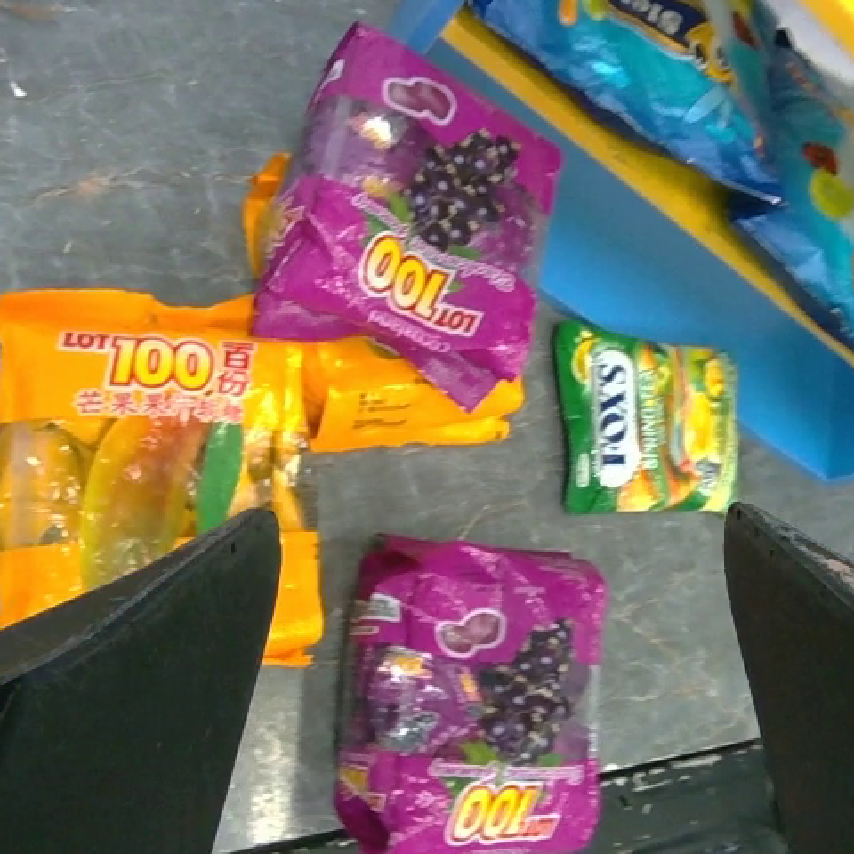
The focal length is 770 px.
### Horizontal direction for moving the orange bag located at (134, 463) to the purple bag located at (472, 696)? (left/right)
right

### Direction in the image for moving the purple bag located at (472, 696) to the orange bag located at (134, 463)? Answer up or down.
up

